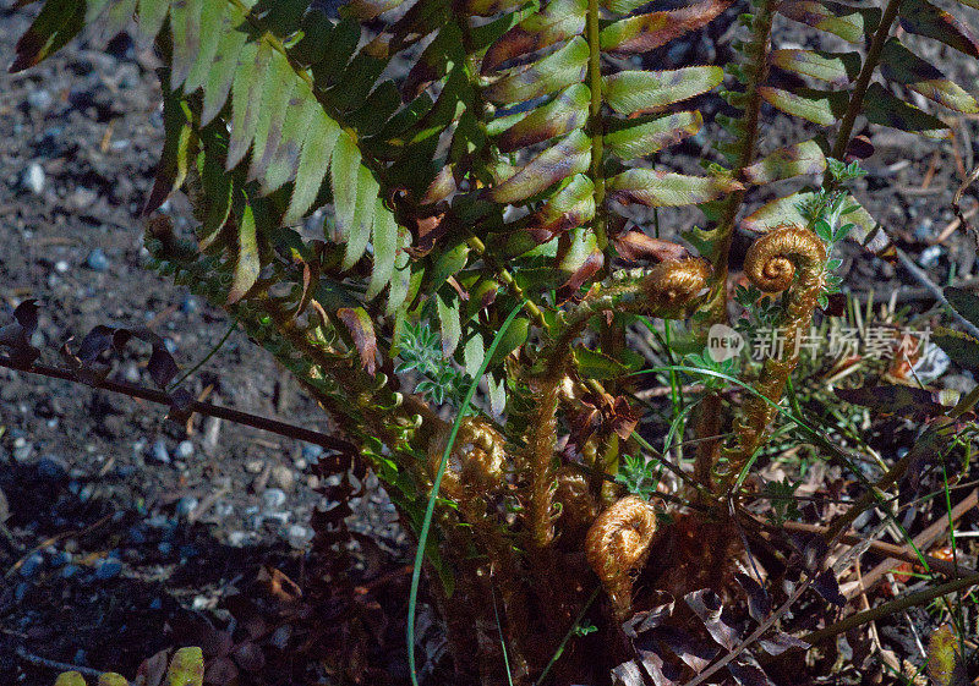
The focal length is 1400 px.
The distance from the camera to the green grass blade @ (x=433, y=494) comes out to 0.52 m.
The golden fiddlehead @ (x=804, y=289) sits 0.56 m from the camera.
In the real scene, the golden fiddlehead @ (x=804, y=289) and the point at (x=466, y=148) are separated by 0.15 m, point to point.
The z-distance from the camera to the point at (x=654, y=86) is 0.57 m.
